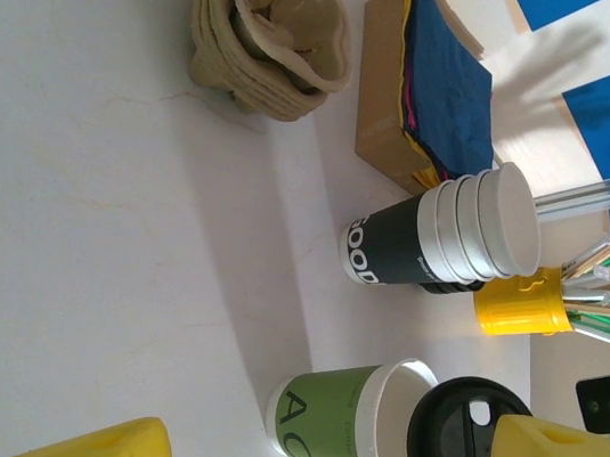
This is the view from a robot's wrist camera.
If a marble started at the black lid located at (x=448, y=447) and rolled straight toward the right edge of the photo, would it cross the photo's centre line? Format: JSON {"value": "no"}
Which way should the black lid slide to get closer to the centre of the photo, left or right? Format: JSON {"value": "left"}
